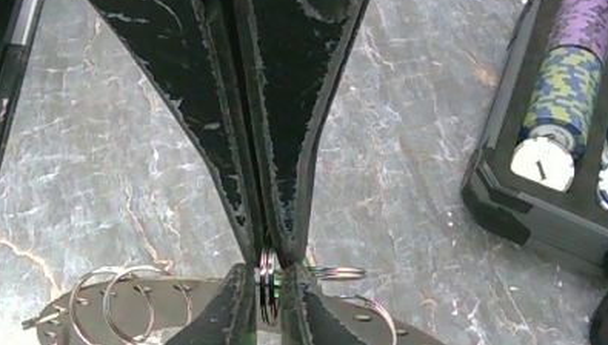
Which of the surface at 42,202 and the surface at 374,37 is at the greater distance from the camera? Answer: the surface at 374,37
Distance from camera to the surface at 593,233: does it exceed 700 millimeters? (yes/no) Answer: no
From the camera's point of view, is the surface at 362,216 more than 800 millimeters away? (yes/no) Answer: no
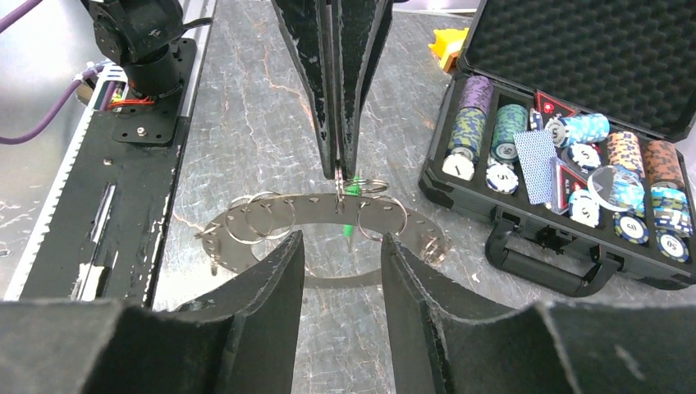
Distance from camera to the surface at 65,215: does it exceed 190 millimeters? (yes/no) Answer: yes
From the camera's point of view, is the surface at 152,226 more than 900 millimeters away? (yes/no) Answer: no
